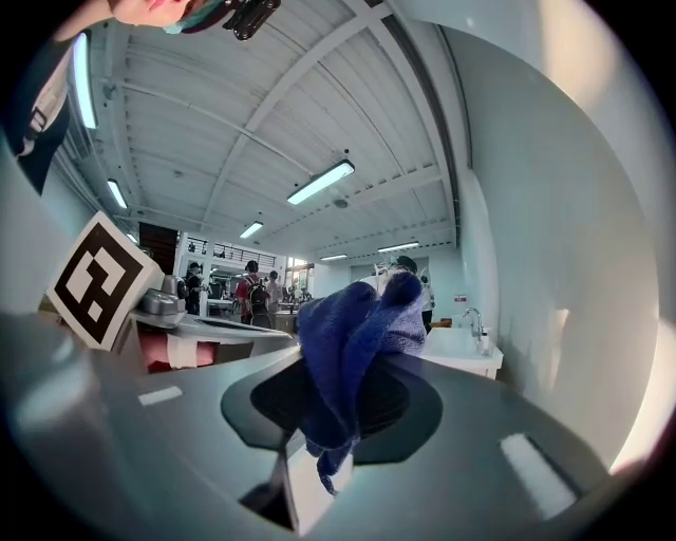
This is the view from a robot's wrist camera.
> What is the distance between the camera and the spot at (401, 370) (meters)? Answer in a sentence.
I'd estimate 0.06 metres.
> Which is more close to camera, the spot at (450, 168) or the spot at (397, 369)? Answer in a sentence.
The spot at (397, 369) is nearer the lens.
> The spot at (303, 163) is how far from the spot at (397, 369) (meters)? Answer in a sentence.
The distance is about 2.48 metres.
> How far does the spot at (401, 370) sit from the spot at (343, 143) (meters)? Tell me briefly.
Roughly 2.23 metres in a straight line.
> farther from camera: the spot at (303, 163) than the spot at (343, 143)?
yes
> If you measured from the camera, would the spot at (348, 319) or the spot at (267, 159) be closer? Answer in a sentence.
The spot at (348, 319) sits closer.
